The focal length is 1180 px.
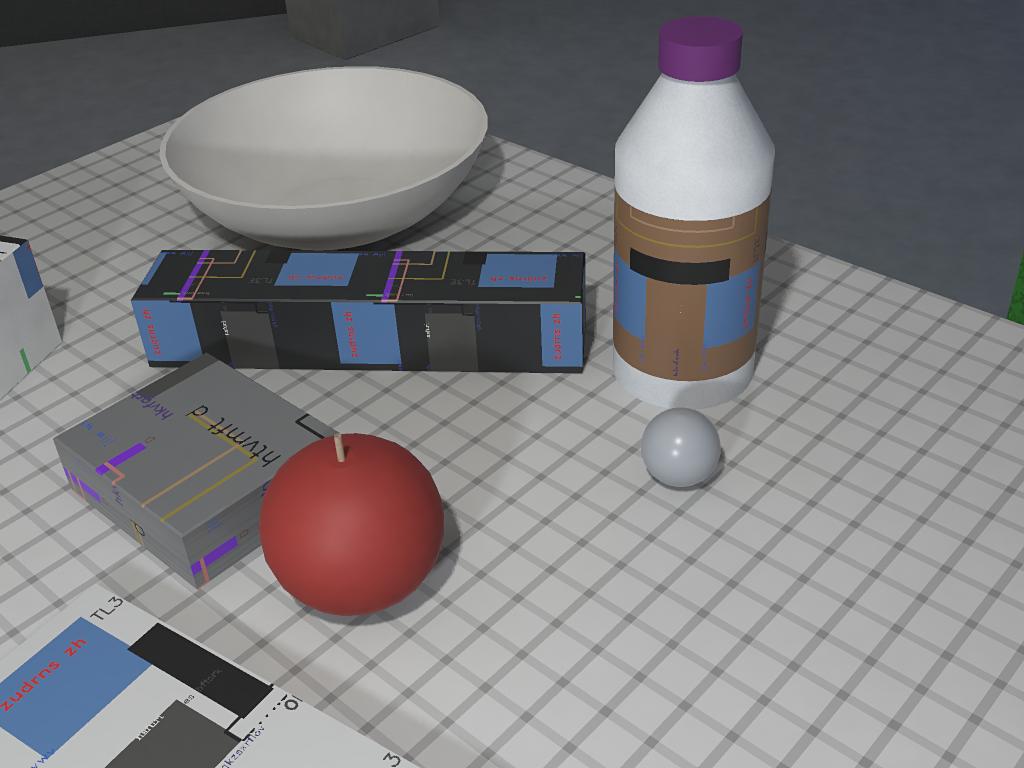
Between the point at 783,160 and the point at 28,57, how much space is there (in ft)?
7.059

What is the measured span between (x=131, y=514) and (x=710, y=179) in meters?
0.244

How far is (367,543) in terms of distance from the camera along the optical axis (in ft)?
1.233

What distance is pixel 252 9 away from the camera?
3.531 m

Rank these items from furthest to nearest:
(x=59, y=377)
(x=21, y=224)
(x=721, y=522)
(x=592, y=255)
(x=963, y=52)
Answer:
(x=963, y=52)
(x=21, y=224)
(x=592, y=255)
(x=59, y=377)
(x=721, y=522)

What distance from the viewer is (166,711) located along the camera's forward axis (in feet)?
1.208

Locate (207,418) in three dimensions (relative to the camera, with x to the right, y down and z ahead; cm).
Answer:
(-11.8, 1.3, 45.8)

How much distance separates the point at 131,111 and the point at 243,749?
2932 millimetres

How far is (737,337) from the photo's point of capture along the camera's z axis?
0.478 meters

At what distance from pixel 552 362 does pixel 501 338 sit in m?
0.025

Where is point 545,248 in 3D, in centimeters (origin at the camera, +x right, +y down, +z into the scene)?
(1.7, -6.9, 60.4)

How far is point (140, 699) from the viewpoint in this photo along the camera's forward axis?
1.222 ft

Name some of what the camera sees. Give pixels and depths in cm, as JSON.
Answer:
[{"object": "ball", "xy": [680, 447], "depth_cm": 43.6}, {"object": "box", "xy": [188, 463], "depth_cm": 43.7}]

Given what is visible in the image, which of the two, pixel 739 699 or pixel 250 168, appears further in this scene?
pixel 250 168

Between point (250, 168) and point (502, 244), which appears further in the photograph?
point (250, 168)

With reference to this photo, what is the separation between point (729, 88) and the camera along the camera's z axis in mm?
430

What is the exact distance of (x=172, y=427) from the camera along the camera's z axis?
45.5 cm

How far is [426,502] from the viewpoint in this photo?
0.391 meters
